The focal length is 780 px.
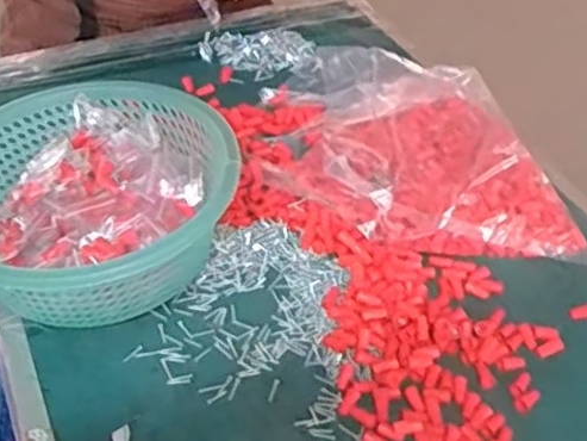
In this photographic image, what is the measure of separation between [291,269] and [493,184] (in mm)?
218

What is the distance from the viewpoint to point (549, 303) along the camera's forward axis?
28.90 inches

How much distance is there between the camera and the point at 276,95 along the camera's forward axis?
958 millimetres

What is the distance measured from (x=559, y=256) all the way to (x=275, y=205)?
0.946 feet

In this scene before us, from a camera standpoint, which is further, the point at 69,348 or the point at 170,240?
the point at 69,348

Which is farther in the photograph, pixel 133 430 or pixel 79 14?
pixel 79 14

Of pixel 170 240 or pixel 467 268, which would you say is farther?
pixel 467 268

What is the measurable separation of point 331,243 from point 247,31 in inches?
18.57

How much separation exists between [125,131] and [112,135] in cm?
1.4

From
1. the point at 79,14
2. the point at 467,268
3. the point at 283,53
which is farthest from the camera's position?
the point at 79,14

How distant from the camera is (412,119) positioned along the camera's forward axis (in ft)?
2.985

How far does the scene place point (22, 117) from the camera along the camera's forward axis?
2.541 ft

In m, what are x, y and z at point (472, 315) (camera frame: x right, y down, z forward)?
(0.160, 0.085, 0.705)

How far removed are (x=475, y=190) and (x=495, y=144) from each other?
10.7 centimetres

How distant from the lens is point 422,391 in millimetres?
645

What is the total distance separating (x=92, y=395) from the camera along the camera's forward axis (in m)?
0.634

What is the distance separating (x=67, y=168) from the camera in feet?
2.471

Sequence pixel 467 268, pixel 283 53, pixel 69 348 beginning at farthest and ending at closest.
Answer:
pixel 283 53
pixel 467 268
pixel 69 348

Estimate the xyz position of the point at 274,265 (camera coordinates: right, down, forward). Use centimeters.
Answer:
(-1.9, 4.3, 75.3)

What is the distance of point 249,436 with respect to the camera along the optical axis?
0.618m

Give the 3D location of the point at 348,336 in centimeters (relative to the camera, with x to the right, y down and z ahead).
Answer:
(4.7, 10.1, 67.8)

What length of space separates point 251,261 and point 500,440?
278mm

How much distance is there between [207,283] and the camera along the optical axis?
737 mm
